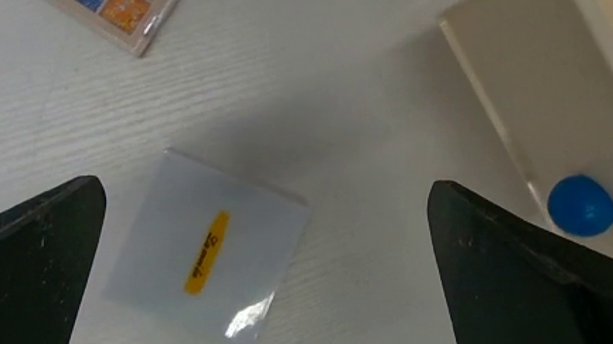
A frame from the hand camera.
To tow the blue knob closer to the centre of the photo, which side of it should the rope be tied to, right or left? Left
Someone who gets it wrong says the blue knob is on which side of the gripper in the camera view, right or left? Left
